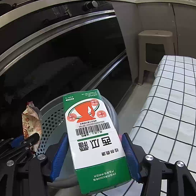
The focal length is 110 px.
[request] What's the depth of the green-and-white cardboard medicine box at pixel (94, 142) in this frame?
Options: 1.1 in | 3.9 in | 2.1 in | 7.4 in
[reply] 3.9 in
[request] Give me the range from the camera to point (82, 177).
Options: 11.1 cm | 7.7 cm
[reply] 7.7 cm
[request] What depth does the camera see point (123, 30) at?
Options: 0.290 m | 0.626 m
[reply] 0.626 m
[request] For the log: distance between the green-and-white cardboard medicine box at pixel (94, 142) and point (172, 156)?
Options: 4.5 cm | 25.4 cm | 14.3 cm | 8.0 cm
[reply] 14.3 cm
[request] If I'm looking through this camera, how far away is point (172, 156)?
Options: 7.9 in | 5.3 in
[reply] 5.3 in
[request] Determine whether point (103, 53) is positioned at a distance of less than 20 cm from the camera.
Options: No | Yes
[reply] No
